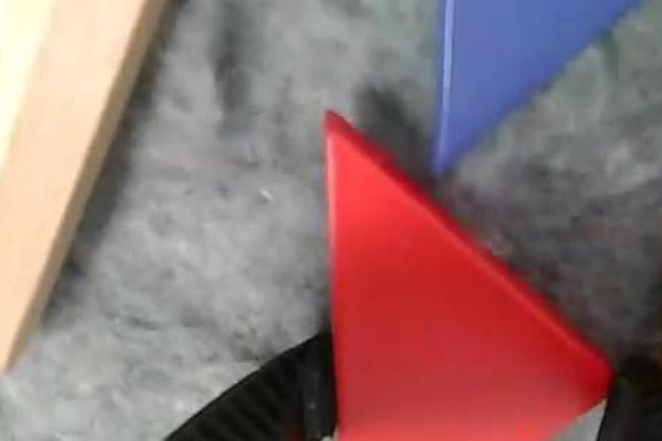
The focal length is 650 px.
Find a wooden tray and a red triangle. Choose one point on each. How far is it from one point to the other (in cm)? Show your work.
Wooden tray: at (42, 0), depth ≈ 8.5 cm
Red triangle: at (460, 372), depth ≈ 10.6 cm
Difference in the image plane ≈ 7.6 cm
Depth difference = 10.6 - 8.5 = 2.1 cm
Straight-line distance = sqrt(difference in the image plane^2 + depth difference^2) = sqrt(7.6^2 + 2.1^2) = 7.9 cm
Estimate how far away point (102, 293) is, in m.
0.11
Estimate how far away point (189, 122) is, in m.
0.09
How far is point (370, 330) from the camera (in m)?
0.10
